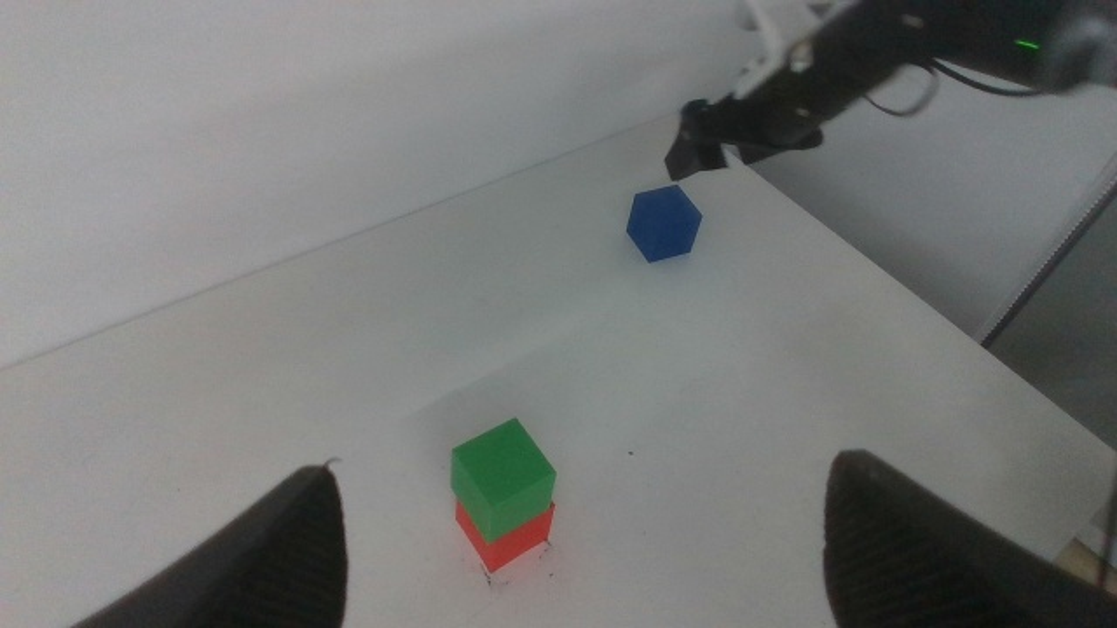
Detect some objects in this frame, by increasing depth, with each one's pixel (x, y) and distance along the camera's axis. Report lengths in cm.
1. green cube: [501, 478]; 49.8 cm
2. red cube: [494, 555]; 54.6 cm

